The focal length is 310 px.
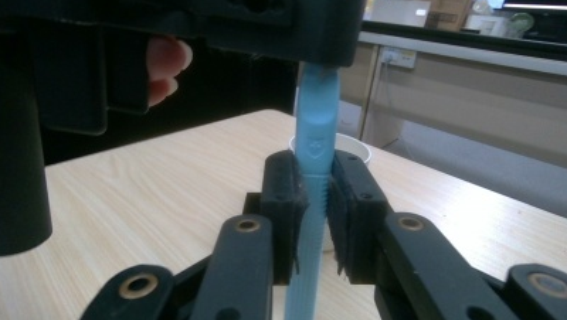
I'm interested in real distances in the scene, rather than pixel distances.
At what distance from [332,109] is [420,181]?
0.39 m

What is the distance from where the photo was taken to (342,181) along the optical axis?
0.271 ft

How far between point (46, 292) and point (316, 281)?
24.4 cm

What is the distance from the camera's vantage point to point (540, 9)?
4.475ft

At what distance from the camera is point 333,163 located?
0.301ft

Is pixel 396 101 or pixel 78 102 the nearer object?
pixel 78 102

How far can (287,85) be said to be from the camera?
1.31m

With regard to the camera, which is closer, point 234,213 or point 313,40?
point 313,40

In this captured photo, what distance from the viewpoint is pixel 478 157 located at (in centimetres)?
175.8

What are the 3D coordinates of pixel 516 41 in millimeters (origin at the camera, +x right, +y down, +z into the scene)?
(613, -311, 801)

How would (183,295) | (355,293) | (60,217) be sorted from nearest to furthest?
(183,295) → (355,293) → (60,217)

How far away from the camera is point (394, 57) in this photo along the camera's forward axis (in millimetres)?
1430

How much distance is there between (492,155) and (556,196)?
34.2 cm

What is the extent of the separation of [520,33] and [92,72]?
189.5 centimetres

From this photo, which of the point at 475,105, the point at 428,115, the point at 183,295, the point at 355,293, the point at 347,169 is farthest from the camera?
the point at 428,115

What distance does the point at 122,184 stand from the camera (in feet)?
1.19

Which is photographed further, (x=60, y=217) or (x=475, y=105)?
(x=475, y=105)

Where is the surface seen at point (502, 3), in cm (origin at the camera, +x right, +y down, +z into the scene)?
(102.6, -73.4, 142.5)

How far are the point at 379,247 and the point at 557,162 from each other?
4.938ft

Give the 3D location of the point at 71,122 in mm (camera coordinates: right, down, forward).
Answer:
(-65, -11, 93)

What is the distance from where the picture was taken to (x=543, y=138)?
1.18 m

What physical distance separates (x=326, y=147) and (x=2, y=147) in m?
0.10

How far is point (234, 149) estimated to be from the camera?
470 millimetres
